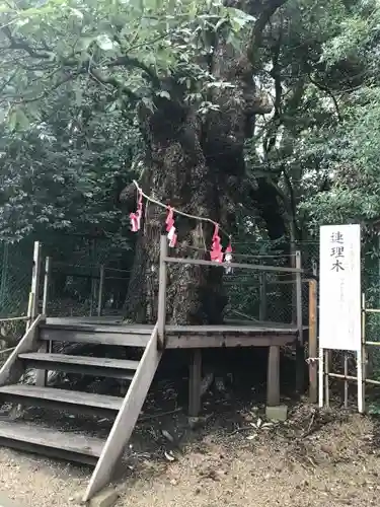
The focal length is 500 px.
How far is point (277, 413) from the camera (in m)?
5.895
